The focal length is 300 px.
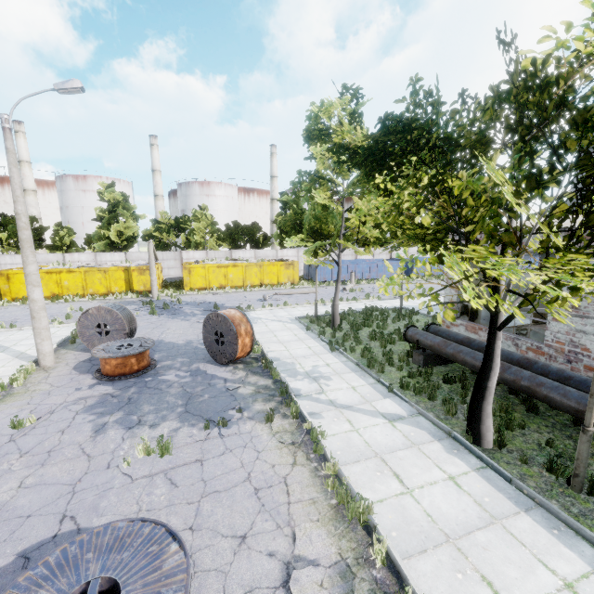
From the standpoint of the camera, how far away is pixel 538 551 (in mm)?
4523

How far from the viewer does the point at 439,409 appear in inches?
328

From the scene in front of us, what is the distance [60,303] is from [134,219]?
14.7 metres

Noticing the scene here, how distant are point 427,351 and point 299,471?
732 cm

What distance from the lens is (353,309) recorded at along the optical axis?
19.1 meters

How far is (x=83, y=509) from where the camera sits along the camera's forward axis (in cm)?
533

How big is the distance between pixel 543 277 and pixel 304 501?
5.20 metres

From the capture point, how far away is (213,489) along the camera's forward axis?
5.72 meters

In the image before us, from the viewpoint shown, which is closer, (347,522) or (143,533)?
(143,533)

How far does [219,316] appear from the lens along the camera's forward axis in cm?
1118

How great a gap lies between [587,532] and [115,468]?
8570mm

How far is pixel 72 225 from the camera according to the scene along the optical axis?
56312 millimetres

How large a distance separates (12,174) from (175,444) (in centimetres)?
1088

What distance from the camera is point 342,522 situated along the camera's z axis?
4.94 meters

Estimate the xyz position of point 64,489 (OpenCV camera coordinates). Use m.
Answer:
(-4.50, 3.73, 5.75)

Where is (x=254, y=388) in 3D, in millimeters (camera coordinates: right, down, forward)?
(-1374, 2975, 9664)

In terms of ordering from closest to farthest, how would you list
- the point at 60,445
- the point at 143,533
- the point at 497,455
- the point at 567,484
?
the point at 143,533 → the point at 567,484 → the point at 497,455 → the point at 60,445

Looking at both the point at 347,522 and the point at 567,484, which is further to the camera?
the point at 567,484

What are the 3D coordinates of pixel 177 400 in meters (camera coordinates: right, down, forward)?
(-3.60, 3.13, 8.97)

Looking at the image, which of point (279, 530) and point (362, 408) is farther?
point (362, 408)

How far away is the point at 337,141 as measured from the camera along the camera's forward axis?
45.4ft

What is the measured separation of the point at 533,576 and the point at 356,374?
21.8 feet

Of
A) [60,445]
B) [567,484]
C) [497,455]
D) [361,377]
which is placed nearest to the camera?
[567,484]
